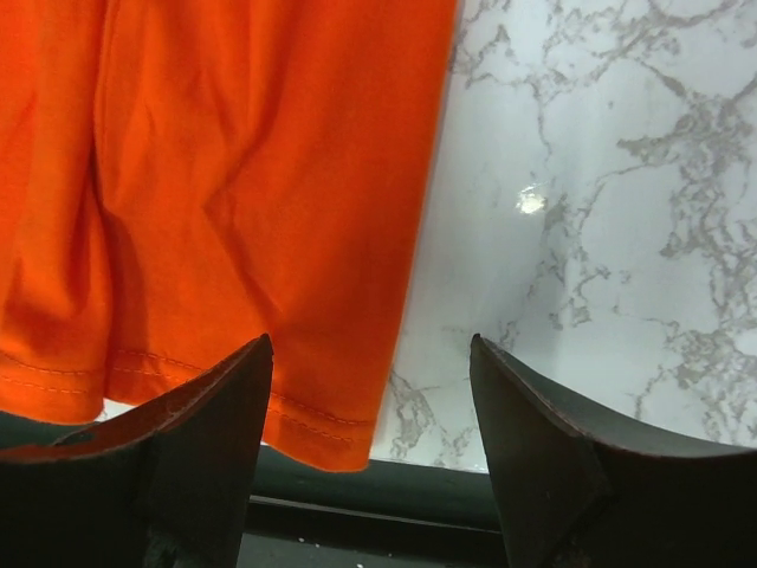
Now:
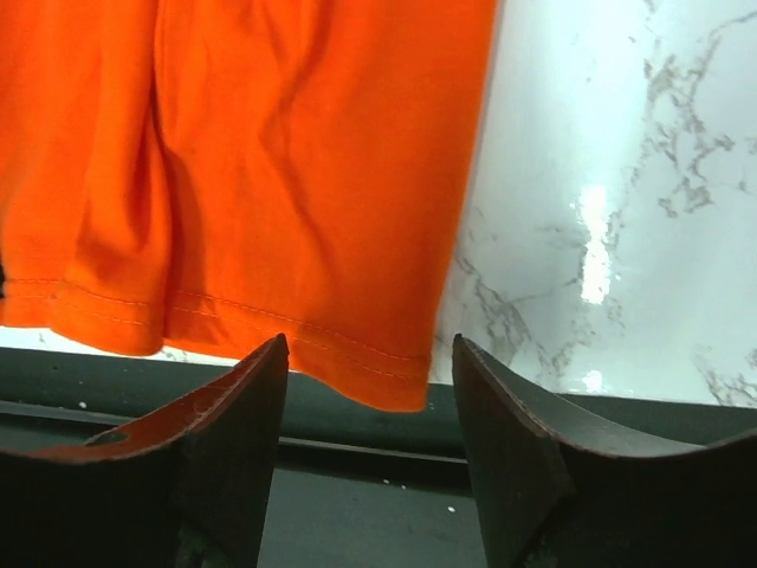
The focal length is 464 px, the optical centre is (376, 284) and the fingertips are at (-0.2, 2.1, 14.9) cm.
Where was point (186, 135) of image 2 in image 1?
[127, 200]
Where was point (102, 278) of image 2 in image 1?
[36, 348]
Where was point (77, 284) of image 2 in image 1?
[7, 354]
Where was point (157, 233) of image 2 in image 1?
[97, 297]
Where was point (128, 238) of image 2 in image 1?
[64, 302]
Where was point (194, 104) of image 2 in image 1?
[136, 170]
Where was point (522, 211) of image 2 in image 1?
[432, 312]
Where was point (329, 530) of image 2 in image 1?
out of view
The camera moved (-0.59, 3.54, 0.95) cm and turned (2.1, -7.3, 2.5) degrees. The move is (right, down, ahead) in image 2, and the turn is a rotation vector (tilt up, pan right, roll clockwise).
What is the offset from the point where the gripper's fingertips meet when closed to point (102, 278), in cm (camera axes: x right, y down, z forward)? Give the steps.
Match in image 1: (36, 348)
Lens distortion: small
With the camera's turn undone = (36, 348) rotated by (-2.1, 7.3, -2.5) degrees = (121, 372)
Disparity in y = 372 - 278 = 94 px
Pixels from centre = 372 - 284 = 88 px
Depth = (focal length * move down - pixels from centre * move ahead) / disparity = (464 * 3.54 - 88 * 0.95) / 94 = (1642.56 - 83.6) / 94 = 1558.96 / 94 = 16.6 cm
Right of the camera = (x - centre x) * depth / focal length = (102 - 376) * 16.6 / 464 = -9.8 cm
Down from the camera = (y - centre y) * depth / focal length = (278 - 284) * 16.6 / 464 = -0.2 cm
From the fingertips = (right, down, depth) - fingertips = (-9.8, -0.2, 16.6) - (-0.2, 2.1, 14.9) = (-9.6, -2.3, 1.7) cm
Would closing now pinch that exact spot? no
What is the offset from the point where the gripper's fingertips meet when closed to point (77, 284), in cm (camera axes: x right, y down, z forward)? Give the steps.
Match in image 1: (7, 354)
Lens distortion: small
With the camera's turn undone = (7, 354) rotated by (-2.1, 7.3, -2.5) degrees = (96, 378)
Disparity in y = 378 - 284 = 94 px
Pixels from centre = 378 - 284 = 94 px
Depth = (focal length * move down - pixels from centre * move ahead) / disparity = (464 * 3.54 - 94 * 0.95) / 94 = (1642.56 - 89.3) / 94 = 1553.26 / 94 = 16.5 cm
Right of the camera ≈ -10.8 cm
Down from the camera ≈ 0.0 cm
From the fingertips = (right, down, depth) - fingertips = (-10.8, 0.0, 16.5) - (-0.2, 2.1, 14.9) = (-10.6, -2.1, 1.6) cm
Would closing now pinch that exact spot? no
